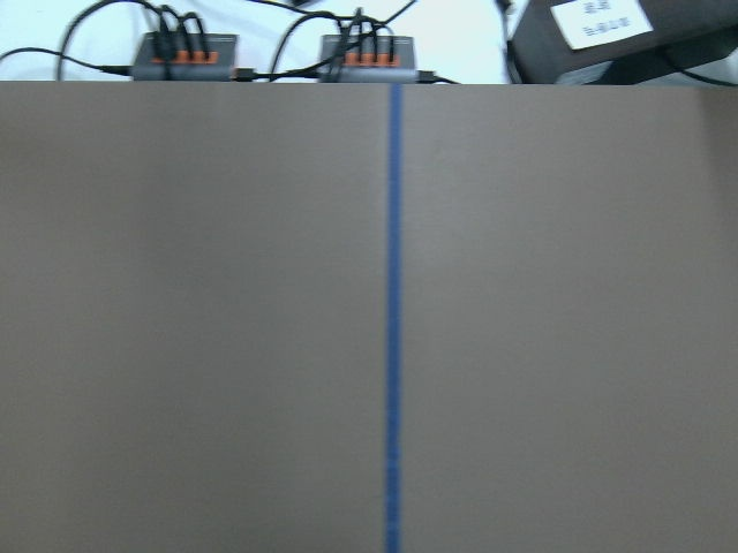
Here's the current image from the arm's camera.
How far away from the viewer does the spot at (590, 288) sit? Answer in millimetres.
around 392mm
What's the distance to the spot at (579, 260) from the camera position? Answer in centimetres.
around 39.6cm
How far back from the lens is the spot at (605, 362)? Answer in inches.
around 14.9in
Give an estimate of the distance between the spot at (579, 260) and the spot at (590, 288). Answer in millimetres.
around 22mm
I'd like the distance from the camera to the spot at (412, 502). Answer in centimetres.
around 34.8cm
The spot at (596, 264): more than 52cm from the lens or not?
no
